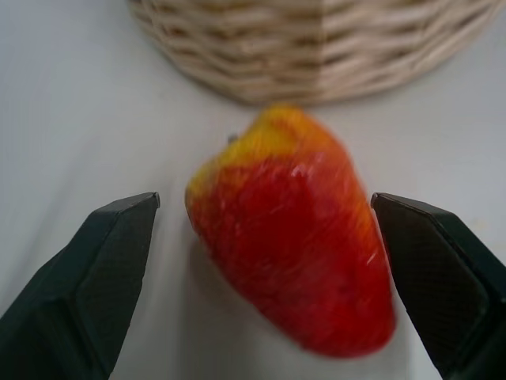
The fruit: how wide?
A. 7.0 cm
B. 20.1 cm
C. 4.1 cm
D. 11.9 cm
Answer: C
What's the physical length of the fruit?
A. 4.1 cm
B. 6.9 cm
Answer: B
